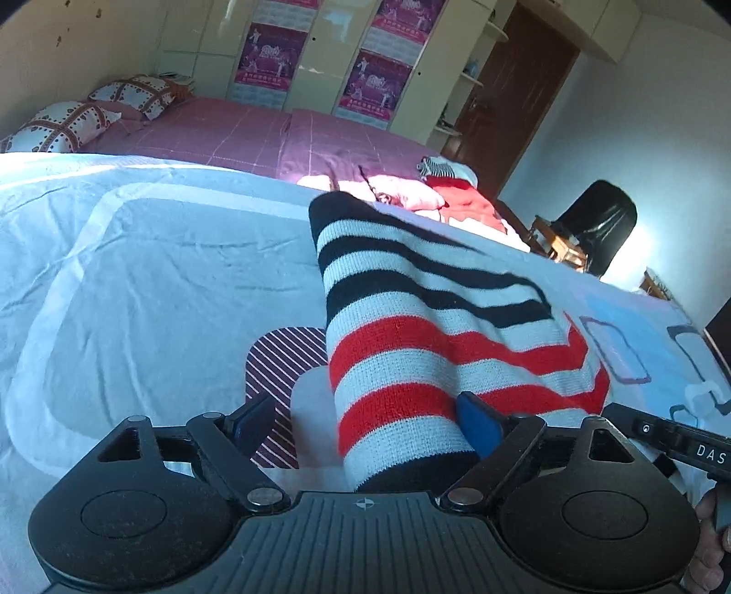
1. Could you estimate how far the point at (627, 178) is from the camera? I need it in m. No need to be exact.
roughly 1.99 metres
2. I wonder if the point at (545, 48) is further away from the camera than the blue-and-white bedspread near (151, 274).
yes
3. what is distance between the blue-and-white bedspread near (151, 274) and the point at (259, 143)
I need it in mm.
roughly 1197 millimetres
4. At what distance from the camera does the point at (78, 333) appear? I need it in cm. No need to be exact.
roughly 14 centimetres
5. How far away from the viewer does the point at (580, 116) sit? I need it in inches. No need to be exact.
roughly 93 inches
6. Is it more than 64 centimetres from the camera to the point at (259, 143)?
yes
